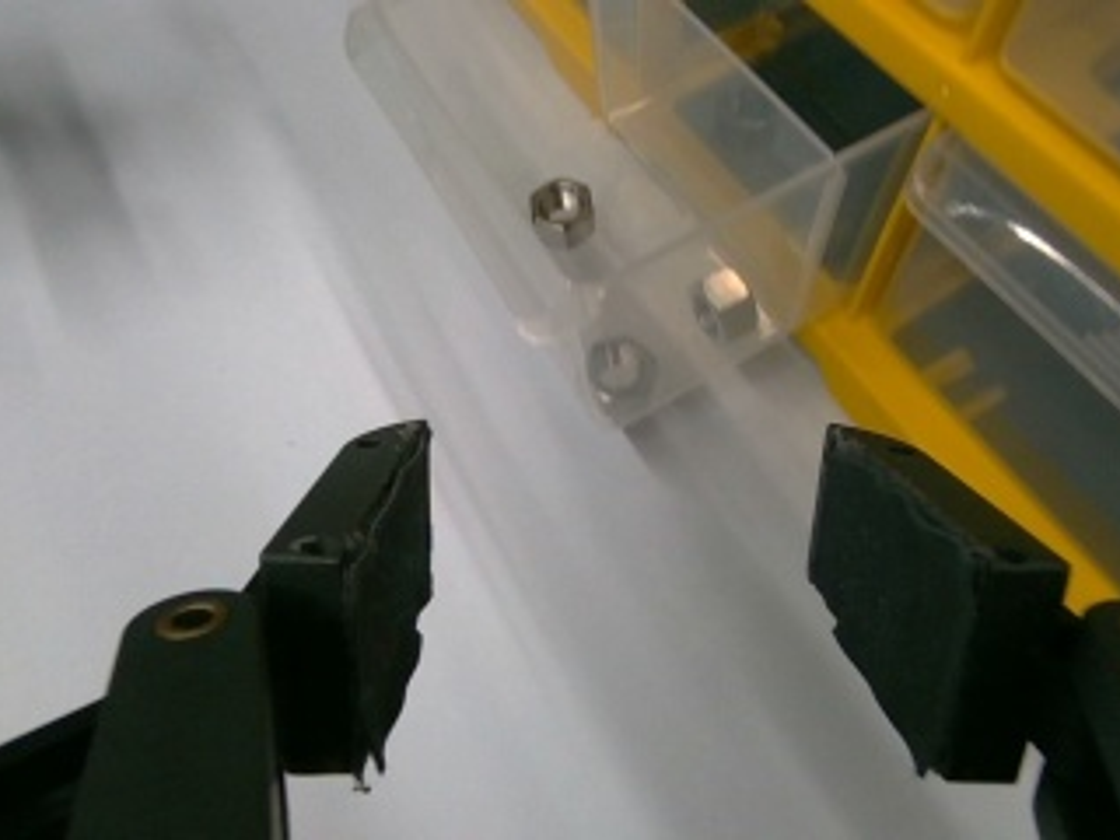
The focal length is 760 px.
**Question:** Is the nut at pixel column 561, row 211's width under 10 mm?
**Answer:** no

